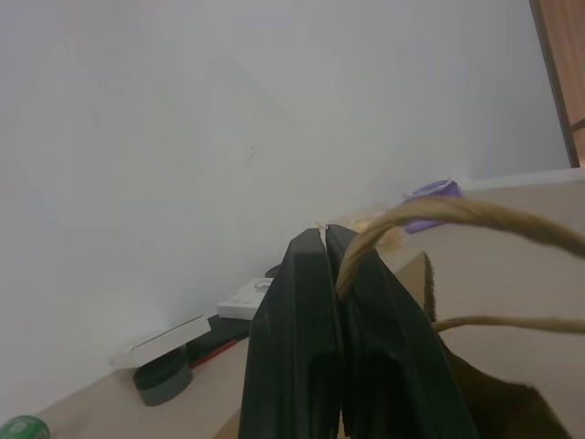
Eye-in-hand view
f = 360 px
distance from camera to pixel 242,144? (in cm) 74.1 centimetres.
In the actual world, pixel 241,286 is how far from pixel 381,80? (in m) 0.581 metres.
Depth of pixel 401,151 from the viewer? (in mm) 874 millimetres.
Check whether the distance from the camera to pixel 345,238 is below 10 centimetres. Yes.
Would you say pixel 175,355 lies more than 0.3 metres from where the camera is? Yes.
